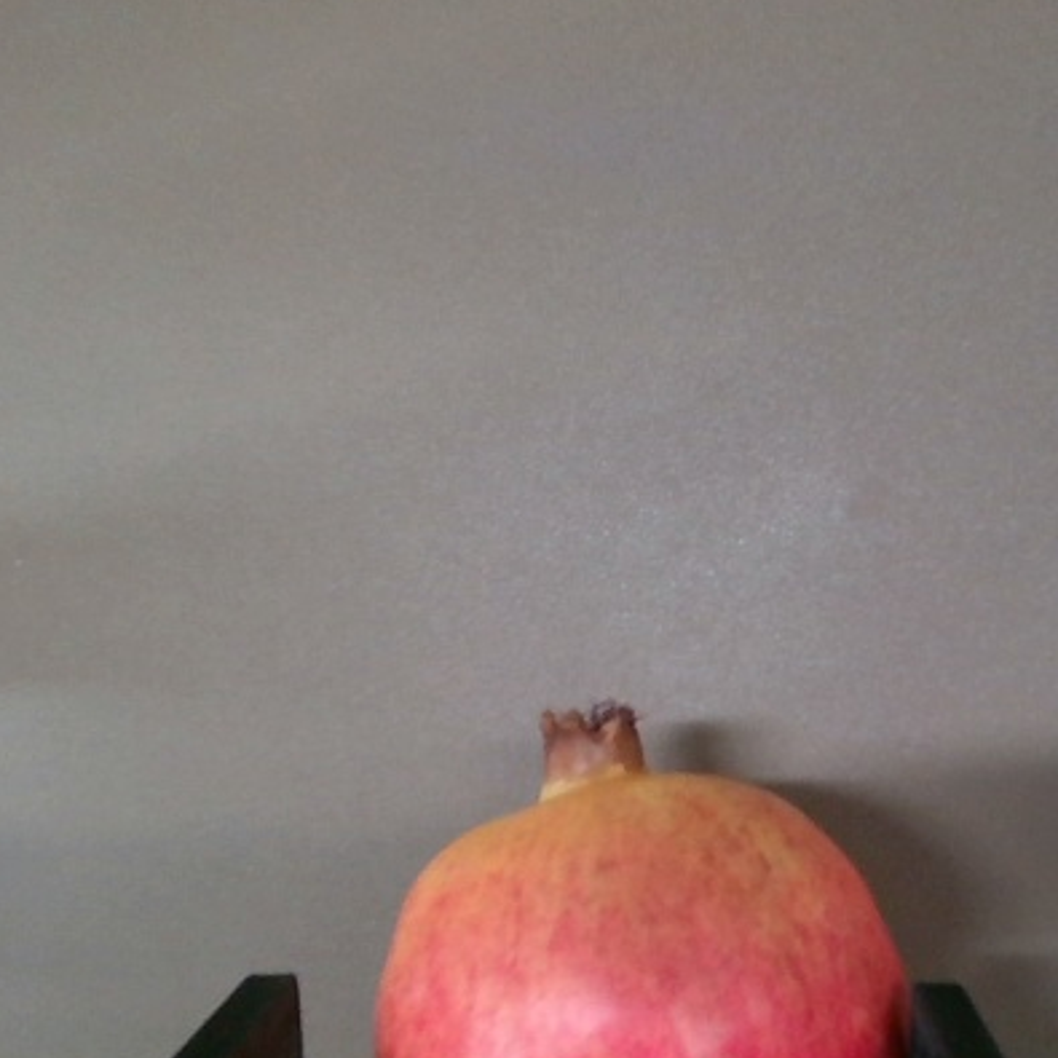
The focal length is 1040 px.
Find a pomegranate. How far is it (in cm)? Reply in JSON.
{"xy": [641, 997], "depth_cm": 12.6}
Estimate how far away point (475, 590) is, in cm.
20.9
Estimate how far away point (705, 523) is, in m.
0.196
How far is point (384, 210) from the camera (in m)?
0.219
